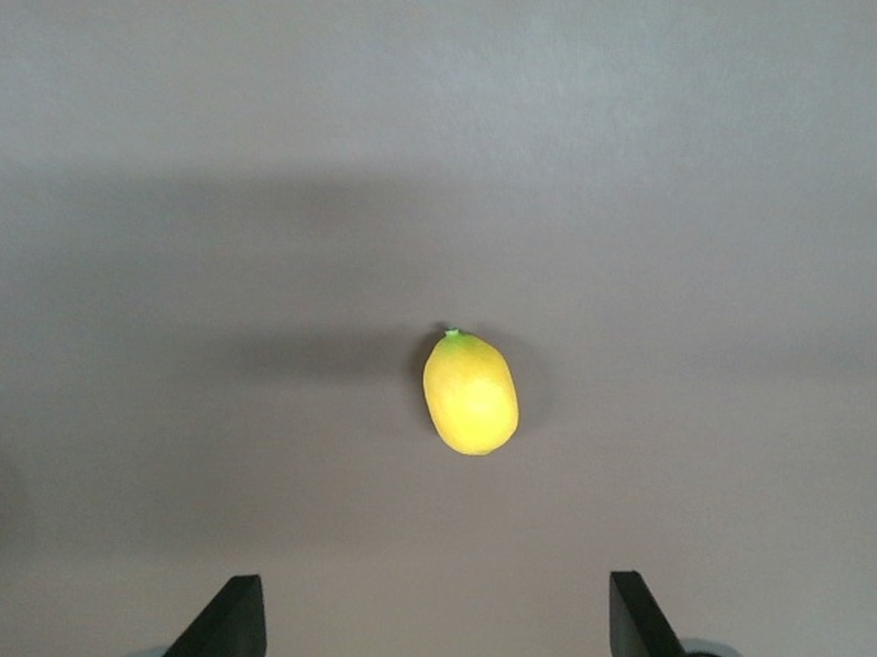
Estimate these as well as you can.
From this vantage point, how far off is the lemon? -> 37.1 centimetres.
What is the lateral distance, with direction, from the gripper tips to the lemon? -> Right by 0.7 centimetres.
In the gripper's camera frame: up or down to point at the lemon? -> Up.
